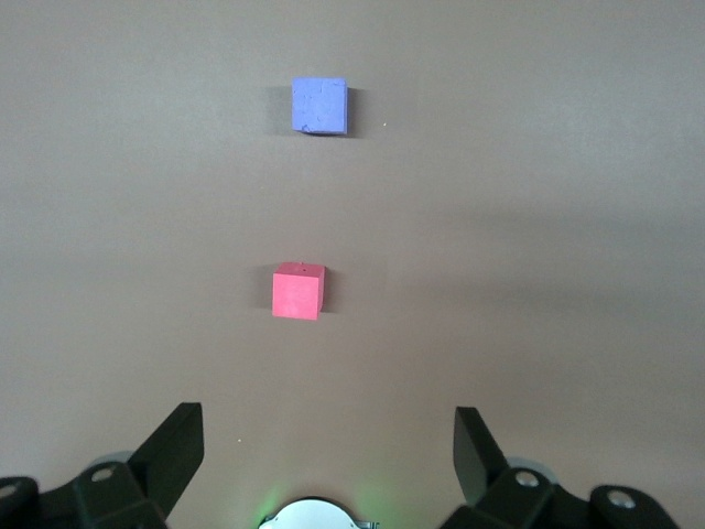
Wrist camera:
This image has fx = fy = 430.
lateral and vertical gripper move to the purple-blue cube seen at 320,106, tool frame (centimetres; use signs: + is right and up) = -3.2, 22.2
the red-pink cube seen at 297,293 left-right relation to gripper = left
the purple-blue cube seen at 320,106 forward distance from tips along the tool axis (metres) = 0.353
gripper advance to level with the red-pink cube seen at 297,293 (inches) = 15.6
